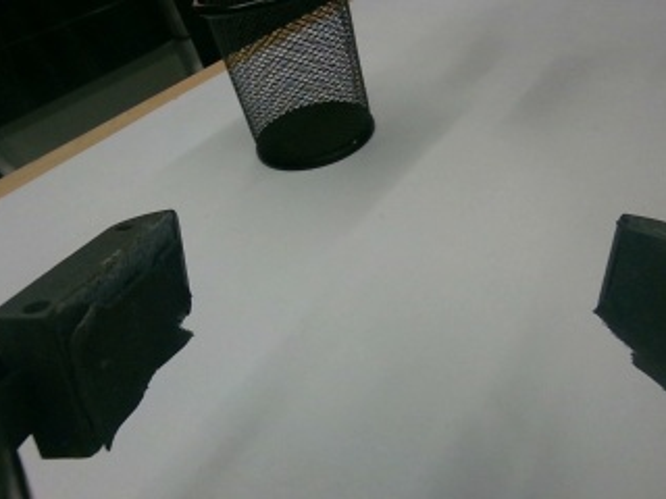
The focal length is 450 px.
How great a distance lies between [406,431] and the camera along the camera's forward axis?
147 mm

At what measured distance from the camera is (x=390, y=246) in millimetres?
217

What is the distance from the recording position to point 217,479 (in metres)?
0.15

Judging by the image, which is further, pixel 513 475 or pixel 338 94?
pixel 338 94

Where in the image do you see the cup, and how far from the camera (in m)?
[300, 90], 0.263 m

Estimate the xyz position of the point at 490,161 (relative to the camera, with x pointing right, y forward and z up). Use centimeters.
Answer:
(8.9, 25.0, 5.0)

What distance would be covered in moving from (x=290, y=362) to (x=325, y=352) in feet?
0.05

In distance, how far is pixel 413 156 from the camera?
271 millimetres

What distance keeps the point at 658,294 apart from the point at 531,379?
8.5 centimetres

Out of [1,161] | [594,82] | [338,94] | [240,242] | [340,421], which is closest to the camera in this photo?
[340,421]

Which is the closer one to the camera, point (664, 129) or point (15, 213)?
point (664, 129)

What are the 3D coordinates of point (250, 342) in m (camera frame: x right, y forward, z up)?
(-0.034, 0.193, -0.039)

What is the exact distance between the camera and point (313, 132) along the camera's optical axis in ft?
0.93

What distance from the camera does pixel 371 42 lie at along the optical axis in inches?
17.51

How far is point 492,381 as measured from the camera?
15.2cm

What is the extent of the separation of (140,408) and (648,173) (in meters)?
0.25

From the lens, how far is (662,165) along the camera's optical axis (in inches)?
8.39

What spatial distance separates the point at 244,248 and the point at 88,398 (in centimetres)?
17.7
